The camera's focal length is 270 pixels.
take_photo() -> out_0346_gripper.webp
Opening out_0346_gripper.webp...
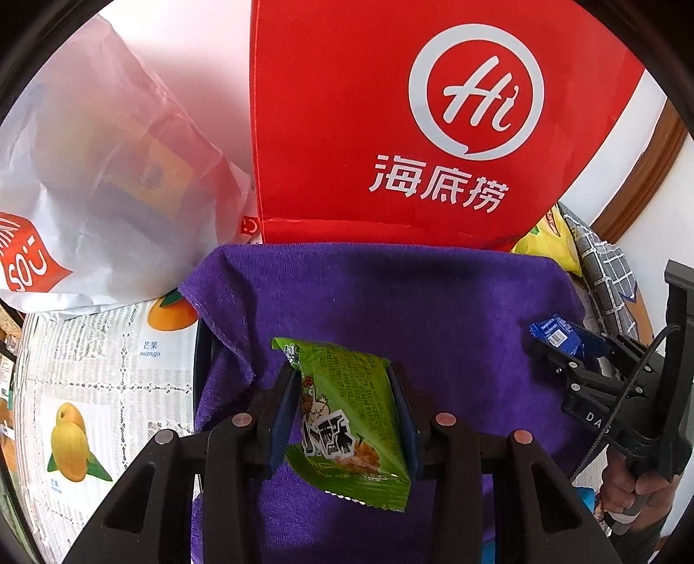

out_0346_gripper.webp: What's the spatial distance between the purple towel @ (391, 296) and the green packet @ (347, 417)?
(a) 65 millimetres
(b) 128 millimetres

(b)

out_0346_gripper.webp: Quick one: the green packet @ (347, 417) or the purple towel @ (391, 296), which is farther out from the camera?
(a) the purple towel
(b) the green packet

(a)

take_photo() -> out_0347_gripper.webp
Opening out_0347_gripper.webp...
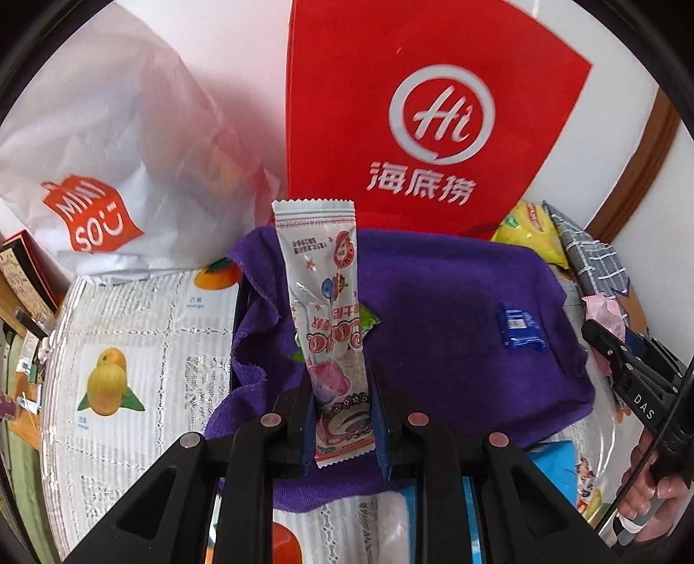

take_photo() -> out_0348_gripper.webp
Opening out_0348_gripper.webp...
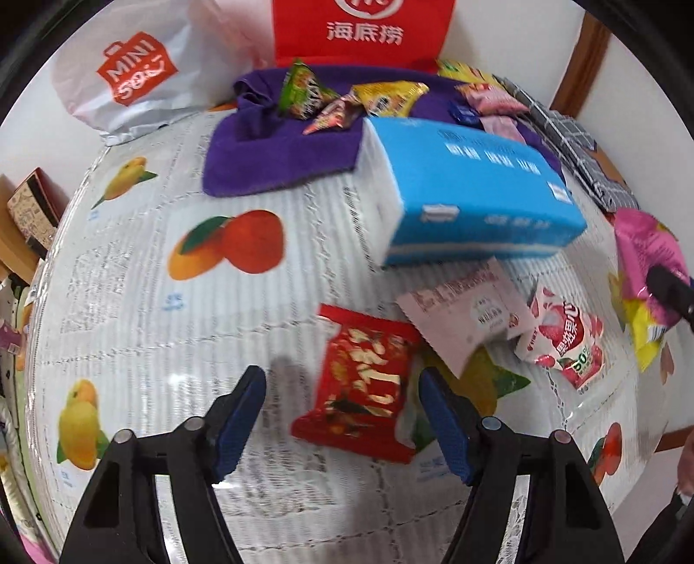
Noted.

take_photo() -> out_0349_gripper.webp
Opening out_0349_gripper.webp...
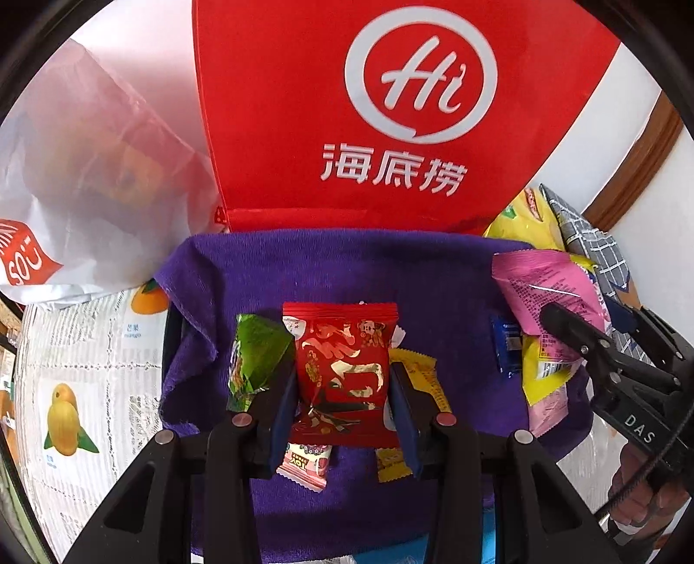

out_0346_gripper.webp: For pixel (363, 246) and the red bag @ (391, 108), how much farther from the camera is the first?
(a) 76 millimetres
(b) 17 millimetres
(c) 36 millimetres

(a)

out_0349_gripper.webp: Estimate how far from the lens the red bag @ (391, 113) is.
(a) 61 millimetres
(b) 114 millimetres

(b)

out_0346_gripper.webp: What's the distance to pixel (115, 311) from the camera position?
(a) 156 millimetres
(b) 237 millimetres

(a)

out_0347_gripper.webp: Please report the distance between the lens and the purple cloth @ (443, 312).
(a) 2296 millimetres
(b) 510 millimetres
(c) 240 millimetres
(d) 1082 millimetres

(c)

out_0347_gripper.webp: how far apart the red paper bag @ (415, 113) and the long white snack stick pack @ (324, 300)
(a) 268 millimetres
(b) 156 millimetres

(b)

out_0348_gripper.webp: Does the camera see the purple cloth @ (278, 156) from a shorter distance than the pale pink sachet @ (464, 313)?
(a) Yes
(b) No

(b)

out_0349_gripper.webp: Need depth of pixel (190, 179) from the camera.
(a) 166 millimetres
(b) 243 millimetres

(a)

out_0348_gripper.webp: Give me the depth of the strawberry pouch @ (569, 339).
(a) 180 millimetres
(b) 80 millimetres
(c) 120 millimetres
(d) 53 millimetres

(c)

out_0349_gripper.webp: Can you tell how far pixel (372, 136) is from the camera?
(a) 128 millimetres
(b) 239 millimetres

(a)

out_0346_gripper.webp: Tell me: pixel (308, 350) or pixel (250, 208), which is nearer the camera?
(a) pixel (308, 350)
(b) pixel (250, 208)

(a)

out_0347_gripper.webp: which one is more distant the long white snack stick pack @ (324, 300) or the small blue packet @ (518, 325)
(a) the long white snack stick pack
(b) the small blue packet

(b)

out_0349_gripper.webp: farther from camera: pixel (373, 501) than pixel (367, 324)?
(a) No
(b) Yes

(b)

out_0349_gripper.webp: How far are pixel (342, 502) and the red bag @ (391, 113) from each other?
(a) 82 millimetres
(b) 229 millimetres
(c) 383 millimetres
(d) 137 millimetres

(b)

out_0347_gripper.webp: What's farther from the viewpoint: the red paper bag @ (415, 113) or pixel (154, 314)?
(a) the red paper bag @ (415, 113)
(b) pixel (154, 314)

(b)

